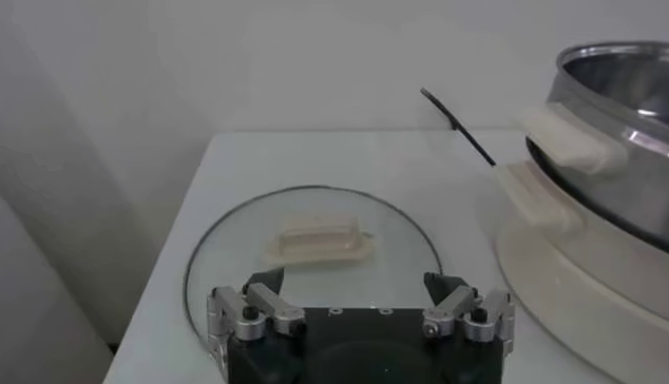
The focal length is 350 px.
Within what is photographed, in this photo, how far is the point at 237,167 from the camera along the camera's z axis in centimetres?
53.2

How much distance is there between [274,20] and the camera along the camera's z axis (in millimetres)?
518

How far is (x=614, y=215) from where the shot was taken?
246mm

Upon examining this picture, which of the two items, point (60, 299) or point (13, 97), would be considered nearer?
point (13, 97)

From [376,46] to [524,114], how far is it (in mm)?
338

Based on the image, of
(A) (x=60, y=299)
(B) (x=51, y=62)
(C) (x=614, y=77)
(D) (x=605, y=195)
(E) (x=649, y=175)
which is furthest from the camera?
(A) (x=60, y=299)

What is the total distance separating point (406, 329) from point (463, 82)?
55.6cm

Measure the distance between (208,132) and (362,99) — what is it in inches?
10.93

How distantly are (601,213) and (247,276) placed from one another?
318 millimetres

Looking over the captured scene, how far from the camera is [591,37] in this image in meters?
0.572

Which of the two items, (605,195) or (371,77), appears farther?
(371,77)

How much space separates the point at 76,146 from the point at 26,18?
0.669ft

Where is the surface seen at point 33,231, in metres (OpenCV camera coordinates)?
(-0.624, 0.082, 0.714)

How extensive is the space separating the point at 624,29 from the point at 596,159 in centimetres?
52.1

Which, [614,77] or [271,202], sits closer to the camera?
[614,77]

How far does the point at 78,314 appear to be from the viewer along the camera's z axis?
0.702 metres

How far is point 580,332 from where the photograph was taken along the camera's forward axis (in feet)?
0.960

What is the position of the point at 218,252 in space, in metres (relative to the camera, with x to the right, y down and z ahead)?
(-0.131, 0.069, 0.393)

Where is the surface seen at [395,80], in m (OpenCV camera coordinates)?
(0.103, -0.188, 0.587)

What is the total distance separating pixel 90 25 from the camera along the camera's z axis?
50.6cm

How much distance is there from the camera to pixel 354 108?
2.006ft

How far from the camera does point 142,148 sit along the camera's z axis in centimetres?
62.3

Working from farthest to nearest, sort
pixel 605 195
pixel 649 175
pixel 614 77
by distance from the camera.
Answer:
pixel 614 77
pixel 605 195
pixel 649 175
